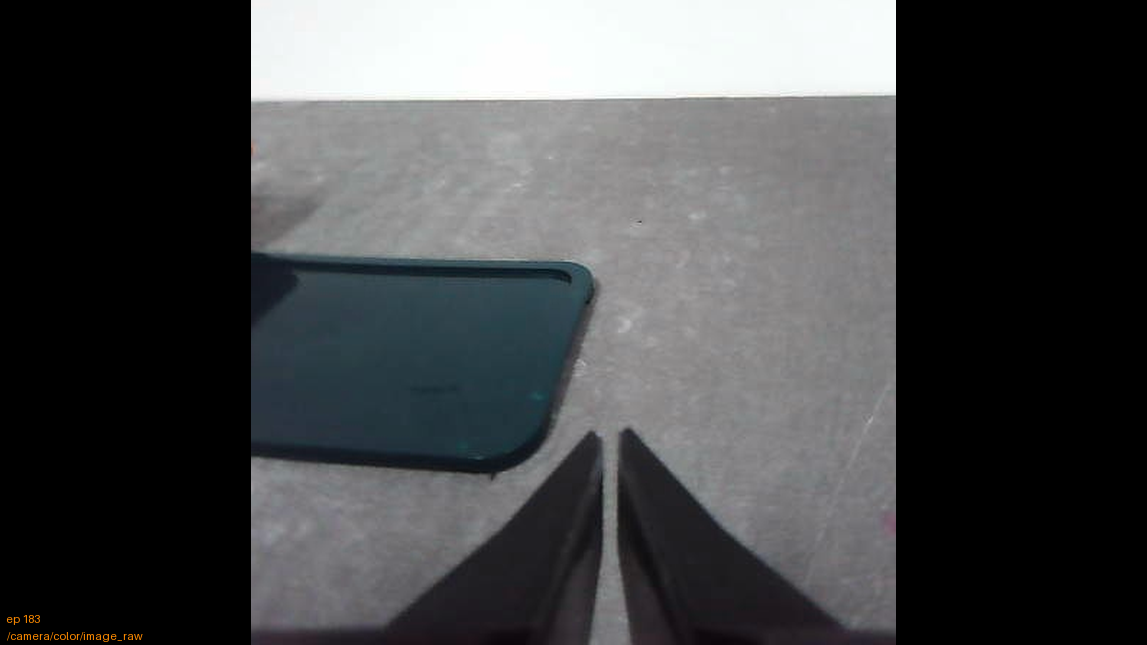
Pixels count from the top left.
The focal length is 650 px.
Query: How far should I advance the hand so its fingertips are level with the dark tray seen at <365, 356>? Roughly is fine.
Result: ~21 cm.
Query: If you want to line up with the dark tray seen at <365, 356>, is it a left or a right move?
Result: Left.
